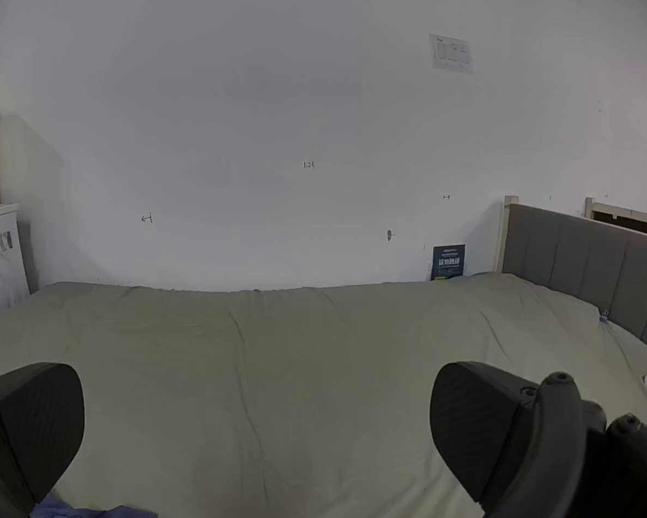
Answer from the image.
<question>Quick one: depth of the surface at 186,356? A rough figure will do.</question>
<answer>68 cm</answer>
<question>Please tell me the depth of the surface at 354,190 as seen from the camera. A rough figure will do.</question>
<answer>120 cm</answer>
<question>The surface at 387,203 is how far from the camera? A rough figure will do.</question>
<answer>124 cm</answer>
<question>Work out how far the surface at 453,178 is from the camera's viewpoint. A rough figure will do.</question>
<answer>127 cm</answer>
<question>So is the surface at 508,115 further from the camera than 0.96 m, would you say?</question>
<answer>yes</answer>
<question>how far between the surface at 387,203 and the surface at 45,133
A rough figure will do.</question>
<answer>151 cm</answer>
